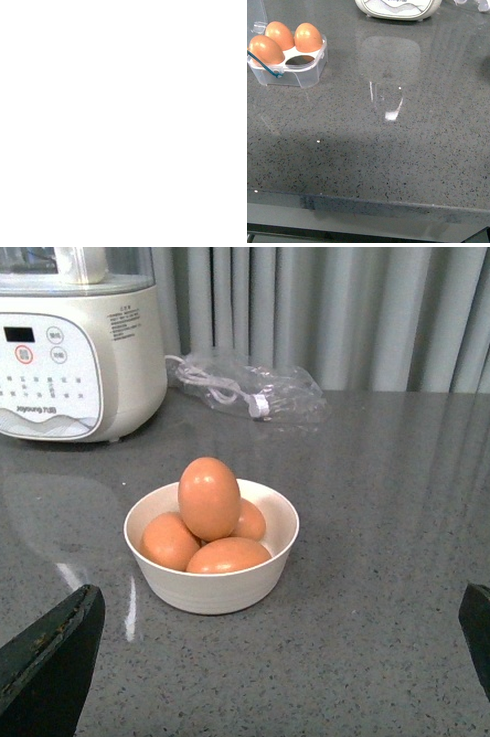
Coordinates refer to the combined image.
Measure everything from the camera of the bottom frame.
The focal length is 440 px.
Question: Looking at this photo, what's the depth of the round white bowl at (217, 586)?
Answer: 10.2in

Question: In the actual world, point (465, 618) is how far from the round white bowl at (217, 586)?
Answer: 6.9in

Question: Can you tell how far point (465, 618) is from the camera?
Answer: 4.0in

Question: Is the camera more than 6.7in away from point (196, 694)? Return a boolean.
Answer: true

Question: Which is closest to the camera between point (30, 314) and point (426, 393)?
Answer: point (30, 314)

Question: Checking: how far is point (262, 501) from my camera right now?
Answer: 13.3in

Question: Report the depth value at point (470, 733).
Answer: 8.6in

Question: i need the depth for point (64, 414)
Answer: 18.3in

